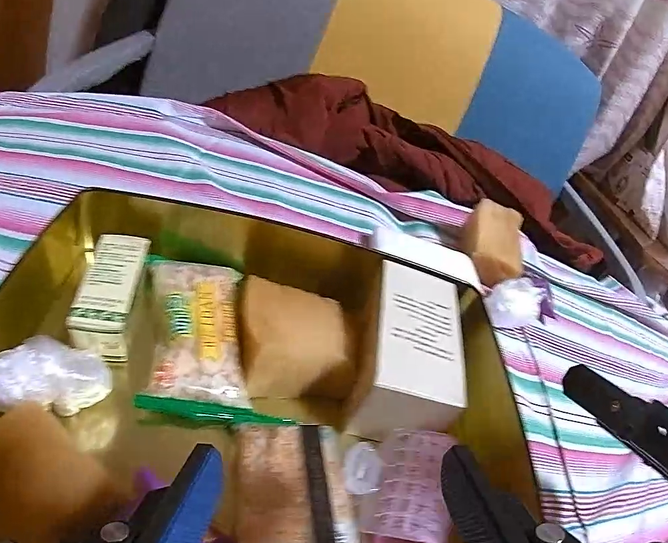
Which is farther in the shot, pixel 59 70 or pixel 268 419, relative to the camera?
pixel 59 70

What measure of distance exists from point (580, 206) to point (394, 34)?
0.64 metres

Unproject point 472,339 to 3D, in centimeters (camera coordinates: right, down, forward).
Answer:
(9.0, 4.2, 25.3)

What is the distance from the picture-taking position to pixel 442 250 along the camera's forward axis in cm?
35.3

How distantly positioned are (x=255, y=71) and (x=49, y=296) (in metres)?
0.80

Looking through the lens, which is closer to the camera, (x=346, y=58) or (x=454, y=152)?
(x=454, y=152)

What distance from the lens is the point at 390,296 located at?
0.23m

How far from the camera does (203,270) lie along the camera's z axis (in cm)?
24.0

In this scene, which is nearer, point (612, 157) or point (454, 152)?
point (454, 152)

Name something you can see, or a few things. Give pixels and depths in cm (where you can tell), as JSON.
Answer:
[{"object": "chair", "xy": [408, 28], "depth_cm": 80.9}, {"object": "white bag", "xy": [41, 378], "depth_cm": 13.4}, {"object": "dark red garment", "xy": [408, 141]}, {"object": "small green box", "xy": [107, 291], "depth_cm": 18.8}, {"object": "white box", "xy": [418, 355], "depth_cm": 19.9}, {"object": "long snack pack", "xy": [294, 528], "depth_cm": 13.4}]

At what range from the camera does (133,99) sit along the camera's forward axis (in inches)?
16.44

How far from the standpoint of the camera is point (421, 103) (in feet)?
2.93

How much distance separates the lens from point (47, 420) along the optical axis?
0.12m

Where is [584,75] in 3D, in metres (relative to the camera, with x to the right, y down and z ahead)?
(0.672, -0.571, 0.879)

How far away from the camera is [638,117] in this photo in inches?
39.67

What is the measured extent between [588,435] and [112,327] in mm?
364

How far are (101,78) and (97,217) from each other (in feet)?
1.83

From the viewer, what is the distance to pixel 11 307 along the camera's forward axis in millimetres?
154
